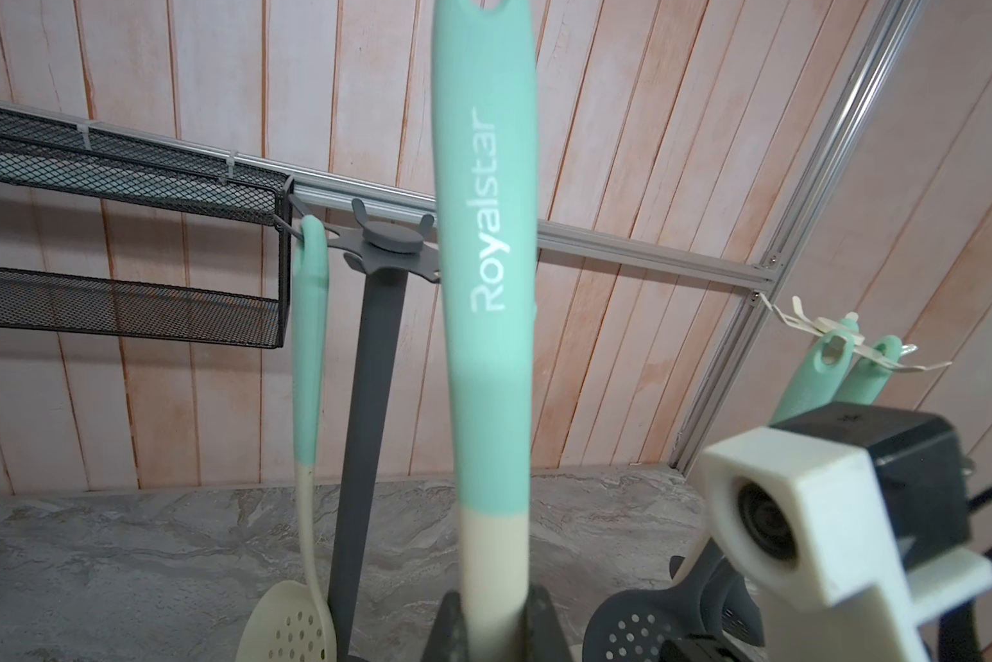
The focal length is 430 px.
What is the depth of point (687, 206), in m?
0.646
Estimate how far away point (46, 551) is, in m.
0.437
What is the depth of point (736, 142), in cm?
62.6
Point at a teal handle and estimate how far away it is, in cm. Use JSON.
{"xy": [486, 150], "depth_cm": 6.1}
